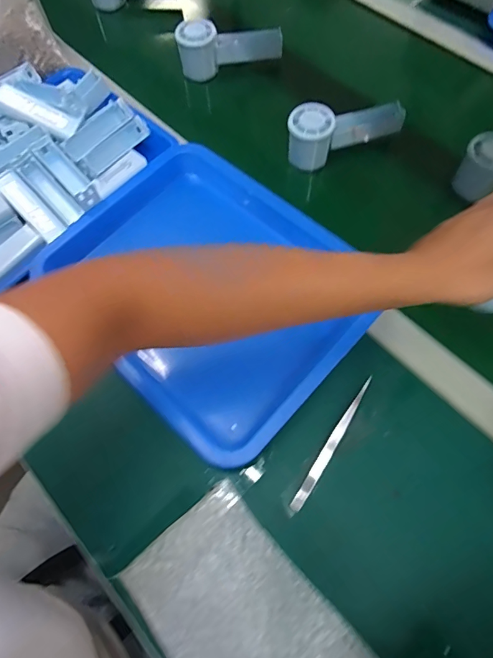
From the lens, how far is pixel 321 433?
404 mm

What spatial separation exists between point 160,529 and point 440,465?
27.5 cm

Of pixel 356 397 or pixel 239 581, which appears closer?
pixel 239 581

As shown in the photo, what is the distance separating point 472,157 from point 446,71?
42.9cm

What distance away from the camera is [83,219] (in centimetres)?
48.7

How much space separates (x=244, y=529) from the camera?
0.375m

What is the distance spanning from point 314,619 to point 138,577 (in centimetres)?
15.5

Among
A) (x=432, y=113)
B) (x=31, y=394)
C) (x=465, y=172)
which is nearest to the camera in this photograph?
(x=31, y=394)

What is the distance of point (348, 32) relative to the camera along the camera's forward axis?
774mm

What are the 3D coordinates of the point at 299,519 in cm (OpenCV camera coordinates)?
(4.9, 17.6, 38.4)

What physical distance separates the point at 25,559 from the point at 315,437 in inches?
14.51

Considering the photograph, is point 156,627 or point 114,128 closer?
point 156,627

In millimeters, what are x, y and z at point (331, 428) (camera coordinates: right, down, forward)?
(83, 96, 404)

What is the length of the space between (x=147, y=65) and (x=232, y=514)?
2.541 ft

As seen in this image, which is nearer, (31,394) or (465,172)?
(31,394)

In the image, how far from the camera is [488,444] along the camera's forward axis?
15.69 inches

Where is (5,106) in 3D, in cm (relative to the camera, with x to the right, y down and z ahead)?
(-29.7, -27.4, 51.3)

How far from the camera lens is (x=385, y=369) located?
16.59 inches

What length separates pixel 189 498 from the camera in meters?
0.393

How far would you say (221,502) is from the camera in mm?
390

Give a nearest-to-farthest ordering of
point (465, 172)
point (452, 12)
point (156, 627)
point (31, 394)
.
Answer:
point (31, 394), point (156, 627), point (465, 172), point (452, 12)

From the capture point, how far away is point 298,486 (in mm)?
389

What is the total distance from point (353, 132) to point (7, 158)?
1.388 feet
